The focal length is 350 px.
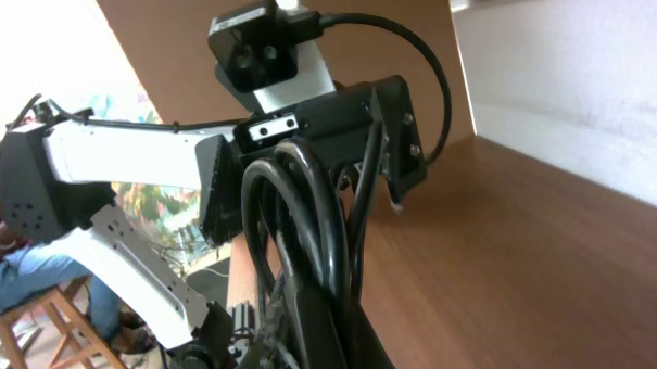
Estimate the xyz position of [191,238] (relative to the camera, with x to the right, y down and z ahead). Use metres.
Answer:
(-0.991, 0.389, 2.543)

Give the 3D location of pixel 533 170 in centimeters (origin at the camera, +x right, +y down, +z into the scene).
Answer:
(48.0, -3.2, 82.2)

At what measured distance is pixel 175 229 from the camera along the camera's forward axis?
2.502 metres

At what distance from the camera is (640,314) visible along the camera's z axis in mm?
459

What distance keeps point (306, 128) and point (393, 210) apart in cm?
67.5

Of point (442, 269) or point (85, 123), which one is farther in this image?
point (442, 269)

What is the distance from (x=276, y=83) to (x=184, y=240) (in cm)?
256.8

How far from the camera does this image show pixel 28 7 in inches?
75.54

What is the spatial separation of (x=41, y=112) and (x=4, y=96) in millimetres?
2383

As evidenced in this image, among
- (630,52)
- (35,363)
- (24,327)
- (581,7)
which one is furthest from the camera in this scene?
(24,327)

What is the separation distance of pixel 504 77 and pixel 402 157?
78.5 cm

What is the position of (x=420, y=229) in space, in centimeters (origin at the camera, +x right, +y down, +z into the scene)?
(20.1, 9.8, 77.1)

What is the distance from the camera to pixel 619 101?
598 millimetres

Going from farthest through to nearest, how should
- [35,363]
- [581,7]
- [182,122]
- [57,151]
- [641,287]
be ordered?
[35,363], [182,122], [581,7], [641,287], [57,151]

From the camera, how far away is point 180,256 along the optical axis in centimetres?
257.3

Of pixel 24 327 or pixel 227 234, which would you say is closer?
pixel 227 234

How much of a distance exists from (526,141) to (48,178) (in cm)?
94.0

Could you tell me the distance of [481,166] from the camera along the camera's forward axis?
91.6 centimetres

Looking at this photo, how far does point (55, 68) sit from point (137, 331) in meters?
1.595

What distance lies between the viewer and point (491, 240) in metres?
0.669

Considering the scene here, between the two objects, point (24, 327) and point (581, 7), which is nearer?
point (581, 7)

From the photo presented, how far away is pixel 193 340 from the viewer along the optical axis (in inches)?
17.95

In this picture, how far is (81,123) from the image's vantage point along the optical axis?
1.148ft
